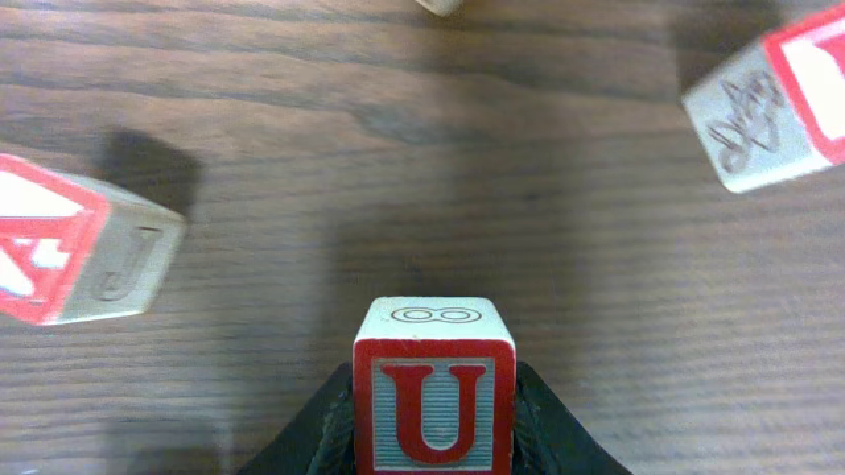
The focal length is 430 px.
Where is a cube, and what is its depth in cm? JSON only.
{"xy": [436, 350], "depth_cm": 7.7}
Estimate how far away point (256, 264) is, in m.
0.118
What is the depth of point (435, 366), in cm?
7.7
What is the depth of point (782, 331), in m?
0.115
